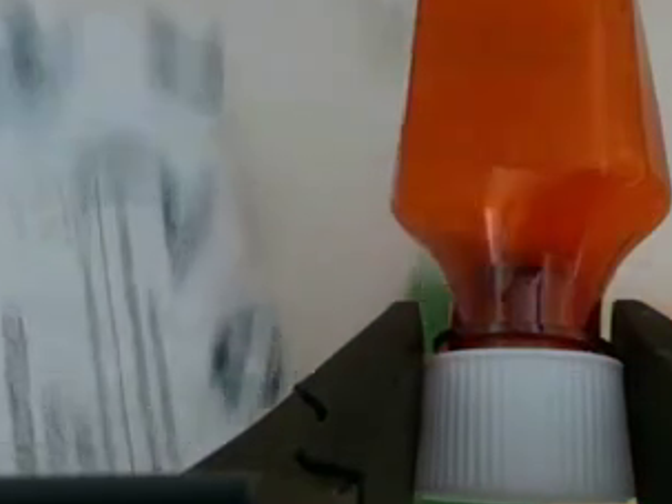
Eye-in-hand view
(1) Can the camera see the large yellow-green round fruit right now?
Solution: No
(2) At which pixel can you see an orange vial, and how far away, in metres? Not visible? Then just say 'n/a'.
Solution: column 528, row 105, 0.092 m
